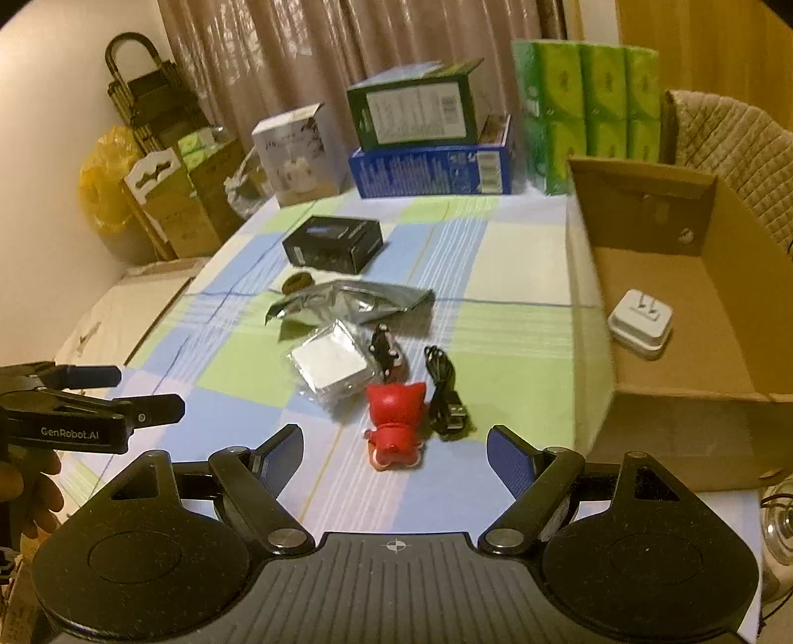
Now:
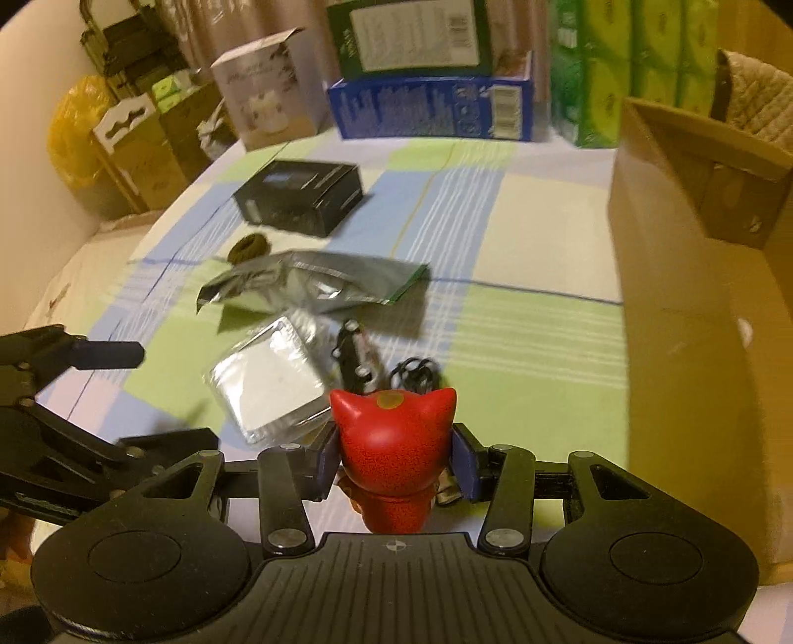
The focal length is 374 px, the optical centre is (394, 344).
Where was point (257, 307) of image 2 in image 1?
[311, 322]
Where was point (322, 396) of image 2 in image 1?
[366, 368]
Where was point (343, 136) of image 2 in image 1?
[362, 196]
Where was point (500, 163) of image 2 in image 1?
[485, 213]
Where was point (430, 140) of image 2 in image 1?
[431, 198]
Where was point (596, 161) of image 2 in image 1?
[560, 205]
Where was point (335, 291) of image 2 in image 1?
[370, 306]
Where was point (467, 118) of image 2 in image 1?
[460, 178]
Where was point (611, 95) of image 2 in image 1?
[571, 149]
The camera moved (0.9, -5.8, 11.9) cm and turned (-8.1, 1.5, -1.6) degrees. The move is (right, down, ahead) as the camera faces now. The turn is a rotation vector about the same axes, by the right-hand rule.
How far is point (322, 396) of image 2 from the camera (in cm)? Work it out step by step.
In image 1: (366, 368)
Lens distortion: small
With the camera's turn undone = (366, 368) rotated by (8.1, -1.5, 1.6) degrees = (356, 314)
Parallax in y = 314 - 396 = -82 px
Pixels from centre = 314 - 344 = -30 px
Depth = (focal length * move down - pixels from centre * move ahead) / parallax = (374 * (-5.8) - (-30) * 11.9) / (-82) = (-2169.2 - (-357)) / (-82) = -1812.2 / (-82) = 22.1 cm
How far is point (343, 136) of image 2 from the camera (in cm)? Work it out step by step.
In image 1: (362, 196)
Lens distortion: too large to triangulate
Depth by eye: about 48.9 cm
